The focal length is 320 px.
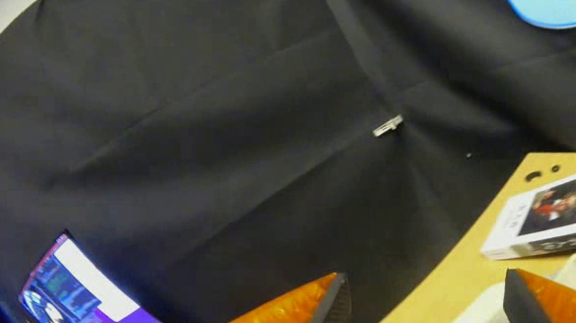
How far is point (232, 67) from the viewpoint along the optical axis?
2.826 feet

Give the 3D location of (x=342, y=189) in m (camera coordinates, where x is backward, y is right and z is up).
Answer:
(-0.926, 0.156, -0.093)

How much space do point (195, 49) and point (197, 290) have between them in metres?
0.719

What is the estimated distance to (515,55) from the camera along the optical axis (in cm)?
58.1

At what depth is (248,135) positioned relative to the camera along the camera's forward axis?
2.845 feet

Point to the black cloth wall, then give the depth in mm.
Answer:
(230, 78), 860 mm

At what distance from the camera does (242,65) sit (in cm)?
87.0

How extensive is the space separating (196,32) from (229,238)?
25.06 inches

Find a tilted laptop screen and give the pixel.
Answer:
[82,302]

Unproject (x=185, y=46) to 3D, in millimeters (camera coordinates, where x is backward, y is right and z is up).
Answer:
(-831, -316, 343)

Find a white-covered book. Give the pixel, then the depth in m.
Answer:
(555,210), 0.389 m

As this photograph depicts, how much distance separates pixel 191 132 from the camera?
0.827 m

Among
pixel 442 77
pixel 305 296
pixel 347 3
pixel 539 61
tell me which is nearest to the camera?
pixel 305 296

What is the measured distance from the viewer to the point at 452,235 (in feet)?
3.166

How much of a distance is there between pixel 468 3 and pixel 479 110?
1.152 feet

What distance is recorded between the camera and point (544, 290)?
0.288 ft

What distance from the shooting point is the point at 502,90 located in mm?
659

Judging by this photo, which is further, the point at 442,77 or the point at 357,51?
the point at 357,51

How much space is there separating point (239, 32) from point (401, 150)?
0.655 metres

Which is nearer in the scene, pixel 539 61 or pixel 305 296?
pixel 305 296
